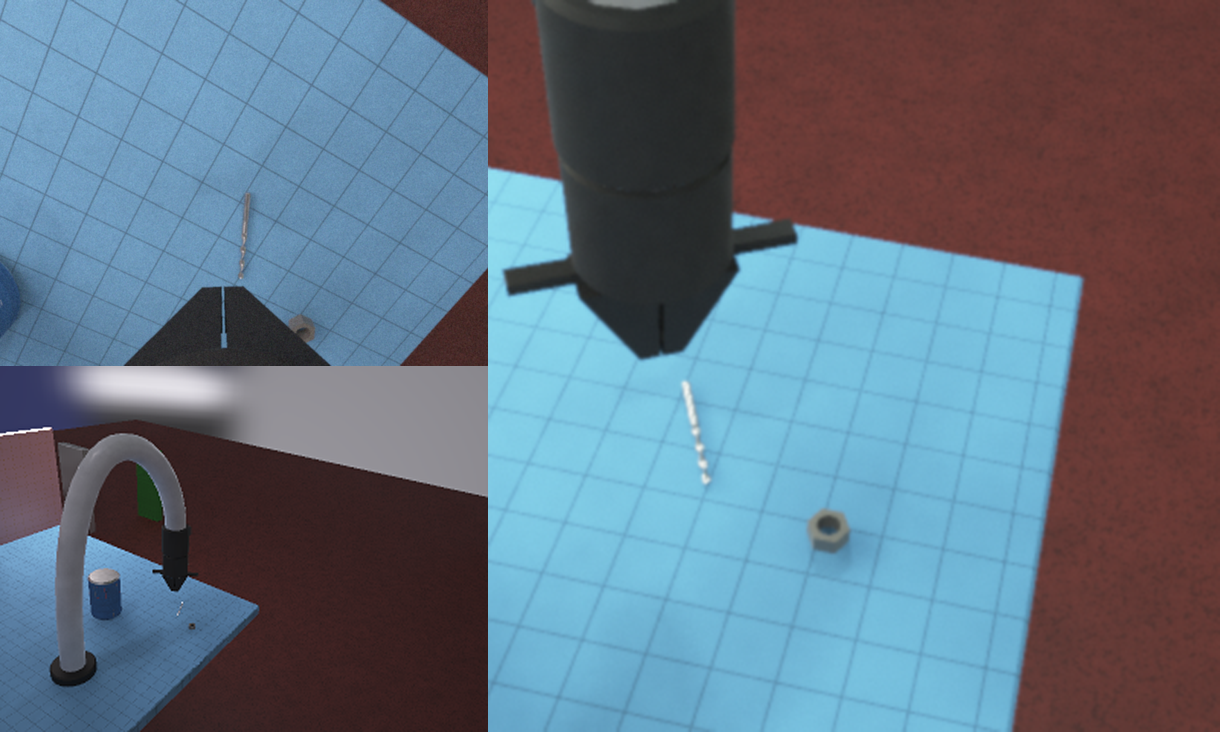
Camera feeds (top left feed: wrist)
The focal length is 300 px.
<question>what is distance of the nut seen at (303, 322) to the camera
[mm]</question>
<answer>Around 204 mm.</answer>
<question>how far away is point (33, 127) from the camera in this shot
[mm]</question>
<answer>Roughly 162 mm.</answer>
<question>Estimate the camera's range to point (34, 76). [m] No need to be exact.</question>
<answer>0.16 m or so.</answer>
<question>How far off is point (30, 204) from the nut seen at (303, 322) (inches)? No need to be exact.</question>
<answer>They're about 7 in apart.</answer>
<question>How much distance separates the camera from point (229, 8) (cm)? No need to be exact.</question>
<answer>Roughly 15 cm.</answer>
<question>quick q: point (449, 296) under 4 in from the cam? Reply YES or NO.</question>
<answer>NO</answer>
